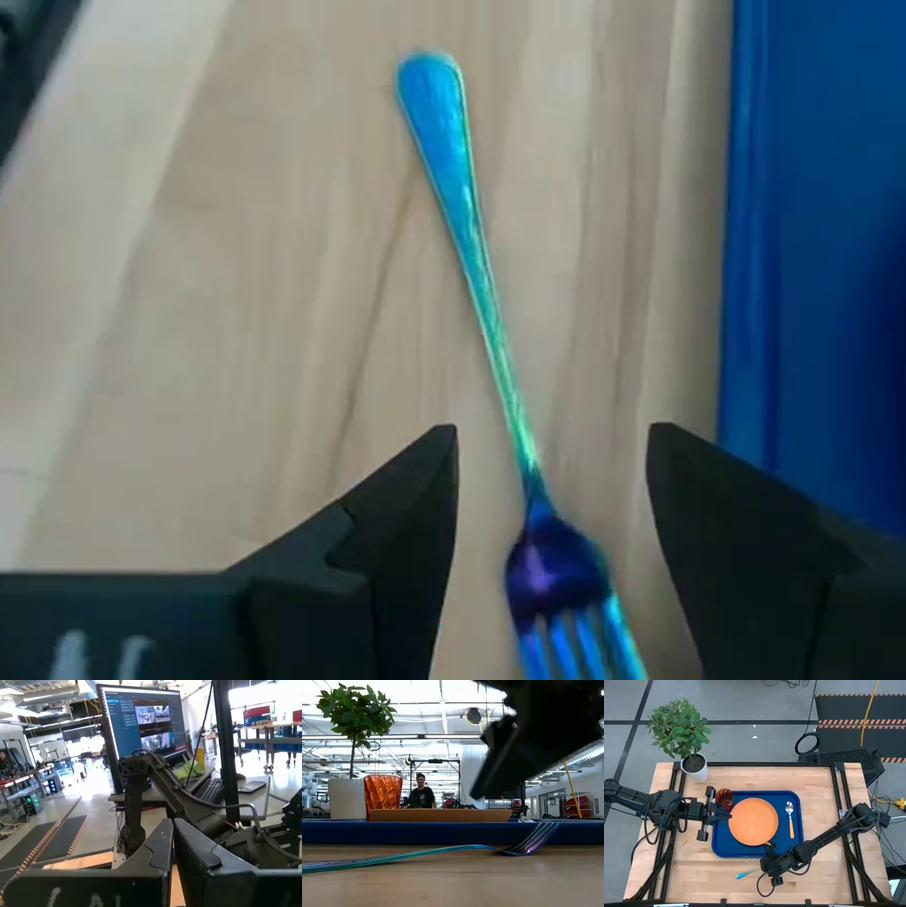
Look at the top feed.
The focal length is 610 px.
**Moving forward 79 millimetres along where it's aimed, does the hand stay short of the fork seen at (x=487, y=323)? Format: JSON**
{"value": false}

**Vertically, in the tool's frame, how far is it from the tool tip's line to the fork seen at (x=487, y=323) (millimetres)? Format: JSON Count up as positive.**
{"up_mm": 3}

**The fork seen at (x=487, y=323), relative to the gripper: left side or right side? Format: JSON**
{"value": "left"}

